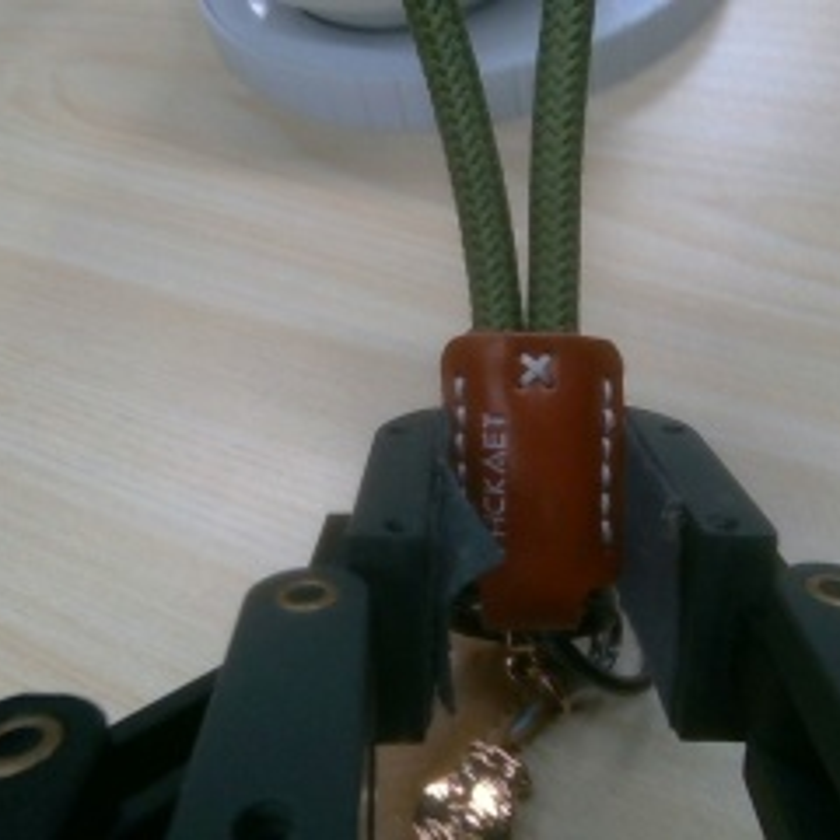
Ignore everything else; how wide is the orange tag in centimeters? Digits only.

1.8

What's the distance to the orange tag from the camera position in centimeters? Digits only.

8.0

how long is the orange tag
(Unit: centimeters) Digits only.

3.3

